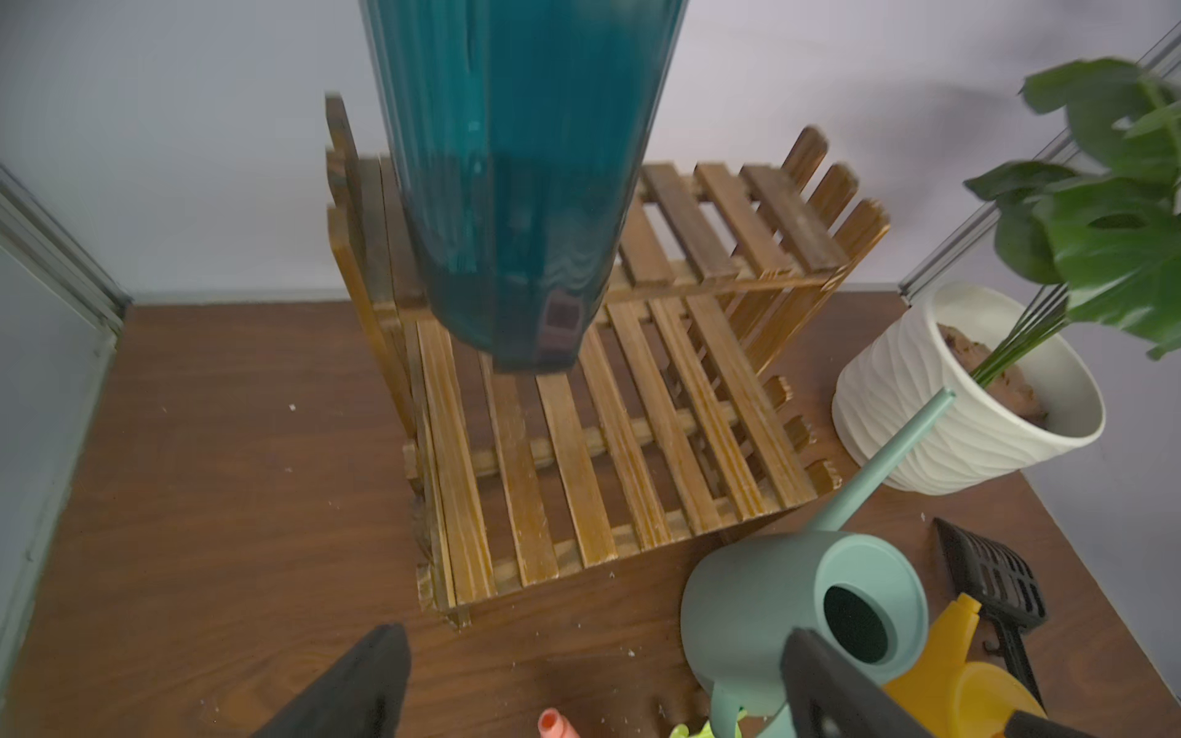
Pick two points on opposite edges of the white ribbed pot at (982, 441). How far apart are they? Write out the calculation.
Real size ≈ 20.0 cm
Edges: (925, 298), (992, 477)
Size in the image = √((992 − 925)² + (477 − 298)²) = 191 px
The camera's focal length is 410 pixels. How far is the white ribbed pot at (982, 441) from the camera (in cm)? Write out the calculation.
Depth = focal length × real size ÷ size in the image = 410 × 20.0 ÷ 191 = 42.9 cm
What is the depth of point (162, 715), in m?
0.306
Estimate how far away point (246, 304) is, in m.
0.495
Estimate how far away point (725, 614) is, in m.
0.351
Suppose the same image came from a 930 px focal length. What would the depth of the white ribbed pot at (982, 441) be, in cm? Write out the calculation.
Depth = focal length × real size ÷ size in the image = 930 × 20.0 ÷ 191 = 97.4 cm
